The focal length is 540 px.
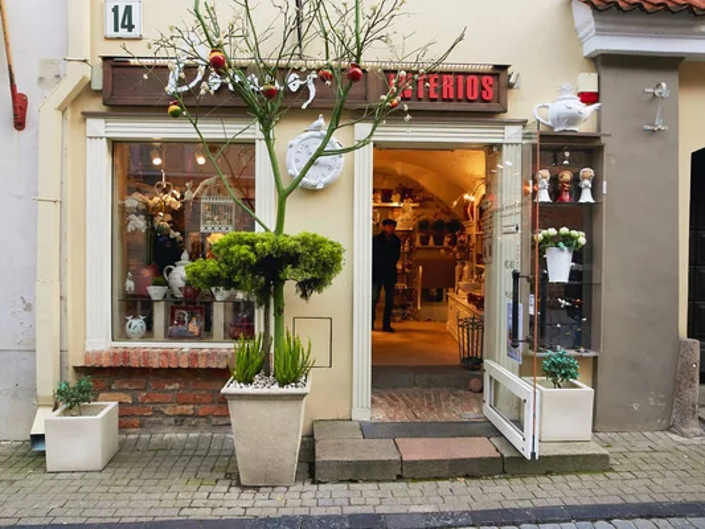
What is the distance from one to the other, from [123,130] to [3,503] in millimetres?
3028

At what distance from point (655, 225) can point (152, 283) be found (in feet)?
15.3

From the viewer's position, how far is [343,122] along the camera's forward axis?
485 cm

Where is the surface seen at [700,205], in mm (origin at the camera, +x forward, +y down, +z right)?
(6112, -651, 3844)

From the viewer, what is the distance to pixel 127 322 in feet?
16.4

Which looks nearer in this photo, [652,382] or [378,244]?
[652,382]

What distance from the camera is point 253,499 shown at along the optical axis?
3.72 m

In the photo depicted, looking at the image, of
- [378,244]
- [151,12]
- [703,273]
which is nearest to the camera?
[151,12]

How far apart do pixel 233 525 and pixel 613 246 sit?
392cm

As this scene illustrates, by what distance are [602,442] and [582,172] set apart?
7.79 feet

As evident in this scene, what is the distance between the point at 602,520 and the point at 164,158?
4558mm

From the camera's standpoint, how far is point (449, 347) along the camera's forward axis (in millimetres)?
7195

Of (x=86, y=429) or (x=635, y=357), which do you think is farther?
(x=635, y=357)

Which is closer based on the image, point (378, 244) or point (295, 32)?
point (295, 32)

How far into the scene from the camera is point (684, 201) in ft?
16.8

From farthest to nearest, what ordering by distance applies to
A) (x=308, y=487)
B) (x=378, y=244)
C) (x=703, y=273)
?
(x=378, y=244) → (x=703, y=273) → (x=308, y=487)

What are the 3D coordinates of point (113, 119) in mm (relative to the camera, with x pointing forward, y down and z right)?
(4700, -1270, -2100)

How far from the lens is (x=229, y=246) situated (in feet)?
12.2

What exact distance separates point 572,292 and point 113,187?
433 cm

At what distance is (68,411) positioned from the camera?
433 centimetres

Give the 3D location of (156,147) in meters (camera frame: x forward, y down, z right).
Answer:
(5.02, -1.09, -1.83)

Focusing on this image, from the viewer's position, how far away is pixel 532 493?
12.6 feet

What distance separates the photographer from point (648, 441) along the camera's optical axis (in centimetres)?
482
